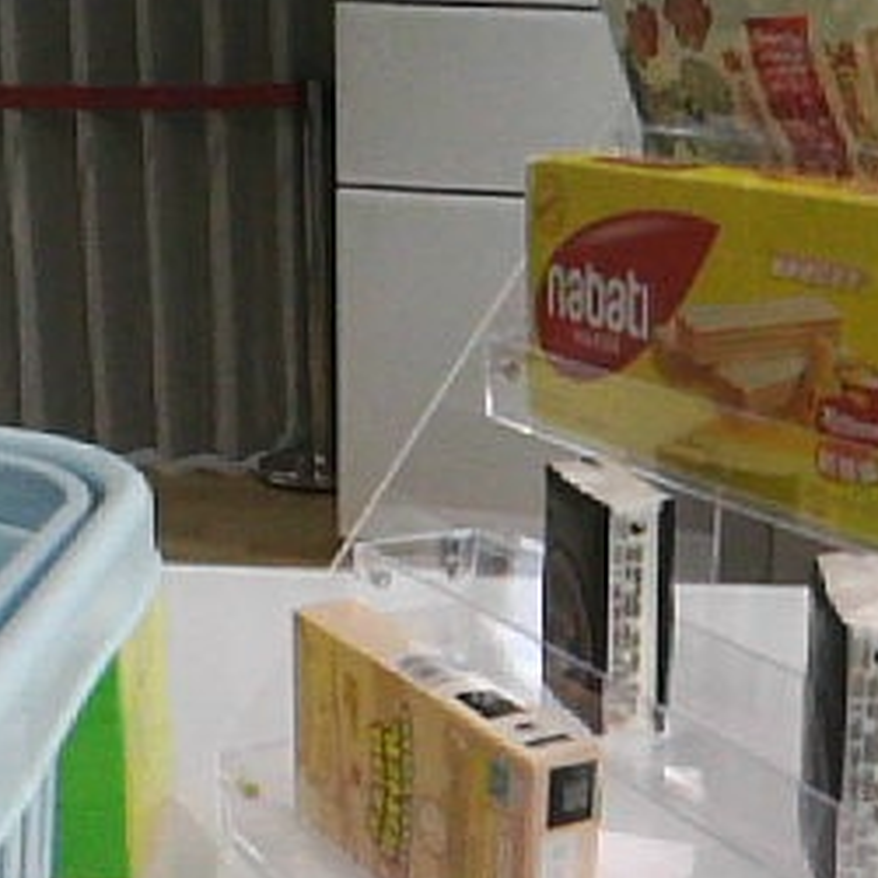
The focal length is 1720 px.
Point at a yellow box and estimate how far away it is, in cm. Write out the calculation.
Location: (799, 344)
Edge pixels: (760, 499), (792, 179)
Size in pixels = √((792 - 760)² + (499 - 179)²) = 322 px
Actual size ≈ 9.2 cm
Distance = focal length · actual size / size in pixels = 1720 · 9.2 / 322 = 49.1 cm
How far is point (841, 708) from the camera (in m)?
0.409
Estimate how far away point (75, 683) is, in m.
0.282
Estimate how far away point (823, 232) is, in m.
0.471
